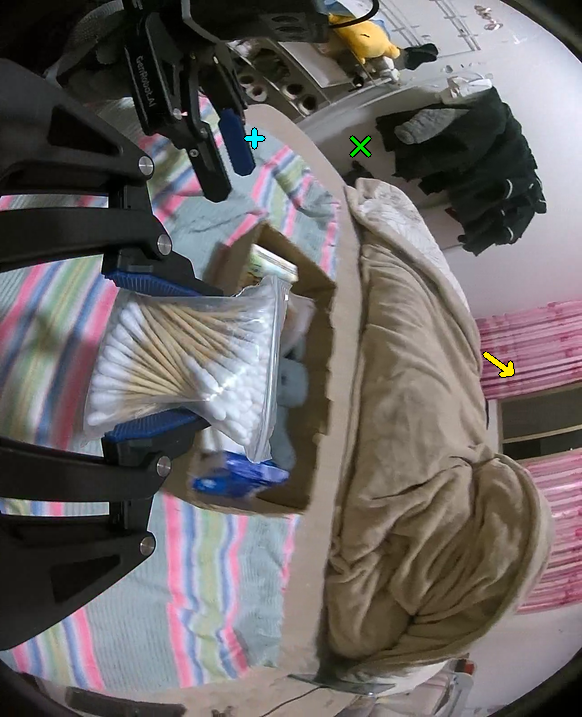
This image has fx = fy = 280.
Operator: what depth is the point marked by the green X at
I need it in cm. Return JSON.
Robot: {"value_cm": 137.4}
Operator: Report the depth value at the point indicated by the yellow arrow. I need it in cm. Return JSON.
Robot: {"value_cm": 204.8}
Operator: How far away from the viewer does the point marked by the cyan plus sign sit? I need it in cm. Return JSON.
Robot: {"value_cm": 34.7}
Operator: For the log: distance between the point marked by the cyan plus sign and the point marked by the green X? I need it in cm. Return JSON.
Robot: {"value_cm": 152.1}
